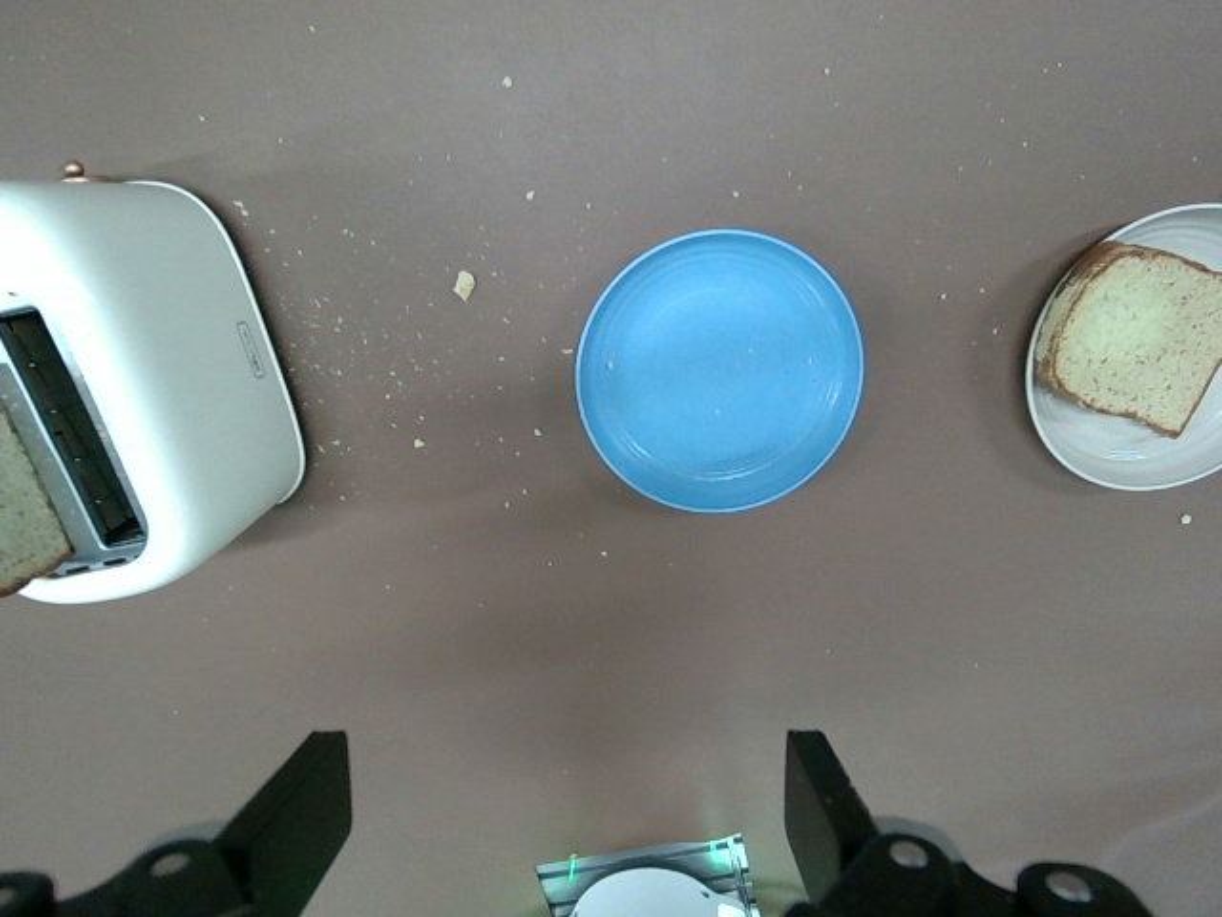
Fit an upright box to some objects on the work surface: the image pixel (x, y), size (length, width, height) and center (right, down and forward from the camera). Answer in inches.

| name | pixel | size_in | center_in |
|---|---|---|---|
| blue plate | [722, 369] | [7.6, 7.6, 0.7] | [3.0, -2.3, 20.6] |

